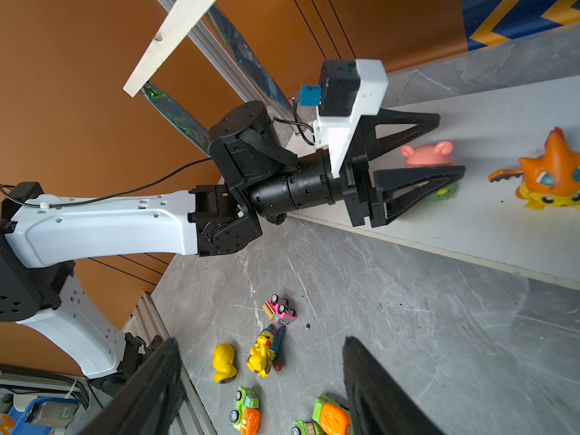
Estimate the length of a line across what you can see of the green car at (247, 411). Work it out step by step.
Physical span ≈ 3.9 cm
Opposite edges: (231, 411), (259, 411)
Span in the image = 259 - 231 = 28 px
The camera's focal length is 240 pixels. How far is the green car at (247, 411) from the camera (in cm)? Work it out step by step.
Distance from the camera = focal length × physical span / span in the image = 240 × 3.9 / 28 = 33.4 cm
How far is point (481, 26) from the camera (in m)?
0.406
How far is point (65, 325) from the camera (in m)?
0.315
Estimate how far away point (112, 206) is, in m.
0.271
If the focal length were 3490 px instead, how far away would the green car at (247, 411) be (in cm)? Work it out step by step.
Distance from the camera = focal length × physical span / span in the image = 3490 × 3.9 / 28 = 486.1 cm
